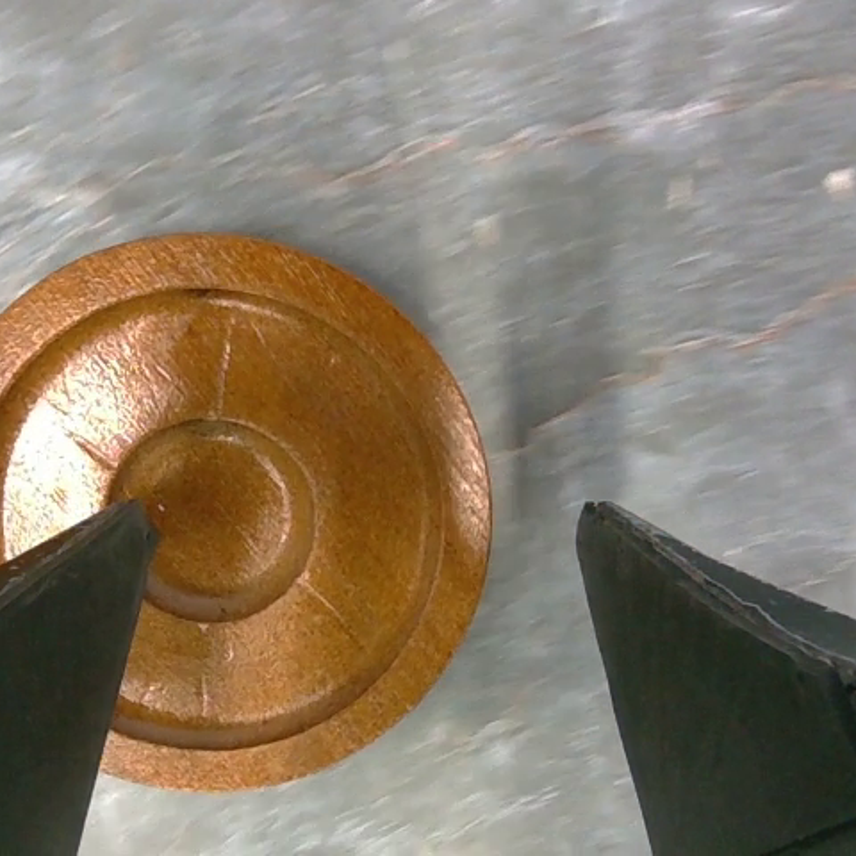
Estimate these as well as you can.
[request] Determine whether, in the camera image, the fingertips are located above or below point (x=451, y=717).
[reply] above
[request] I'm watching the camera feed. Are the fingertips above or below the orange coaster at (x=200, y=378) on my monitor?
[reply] below
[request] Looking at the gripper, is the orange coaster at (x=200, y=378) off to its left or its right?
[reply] left
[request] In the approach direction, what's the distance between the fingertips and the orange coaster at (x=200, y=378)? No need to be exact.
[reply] around 2 cm
